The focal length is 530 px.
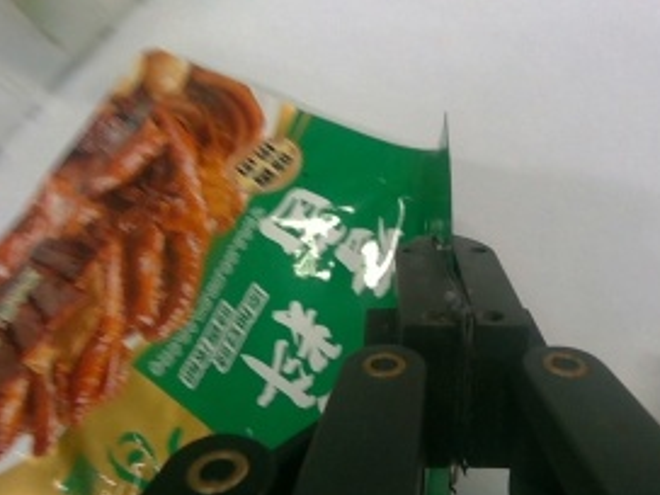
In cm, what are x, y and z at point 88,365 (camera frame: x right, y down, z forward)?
(-7.7, 3.8, 18.1)

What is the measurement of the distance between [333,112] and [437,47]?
50 mm

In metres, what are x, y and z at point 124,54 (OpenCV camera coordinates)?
(-0.092, -0.088, 0.254)

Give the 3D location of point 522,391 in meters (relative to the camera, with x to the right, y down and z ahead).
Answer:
(0.026, 0.019, 0.068)

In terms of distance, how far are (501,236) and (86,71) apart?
7.98 inches

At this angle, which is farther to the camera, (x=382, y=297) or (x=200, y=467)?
(x=382, y=297)

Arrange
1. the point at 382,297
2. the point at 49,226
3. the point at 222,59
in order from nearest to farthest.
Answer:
the point at 382,297
the point at 49,226
the point at 222,59

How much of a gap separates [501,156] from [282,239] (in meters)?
0.082

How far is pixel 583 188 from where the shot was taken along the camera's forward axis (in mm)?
168

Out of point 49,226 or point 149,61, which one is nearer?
point 49,226

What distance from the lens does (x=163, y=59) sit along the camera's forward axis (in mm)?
242

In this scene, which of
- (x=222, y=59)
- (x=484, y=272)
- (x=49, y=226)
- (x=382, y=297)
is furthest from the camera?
(x=222, y=59)

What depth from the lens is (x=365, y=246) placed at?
170 millimetres

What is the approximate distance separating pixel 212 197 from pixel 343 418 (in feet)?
0.471

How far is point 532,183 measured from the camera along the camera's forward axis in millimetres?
174

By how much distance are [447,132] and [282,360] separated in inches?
3.86

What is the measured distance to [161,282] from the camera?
7.26 inches

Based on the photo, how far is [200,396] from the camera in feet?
0.544

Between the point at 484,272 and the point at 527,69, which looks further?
the point at 527,69

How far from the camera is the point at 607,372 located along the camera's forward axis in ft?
0.215

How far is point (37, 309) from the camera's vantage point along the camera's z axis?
197mm

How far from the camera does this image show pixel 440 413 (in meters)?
0.079

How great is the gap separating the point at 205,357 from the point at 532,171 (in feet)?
0.409
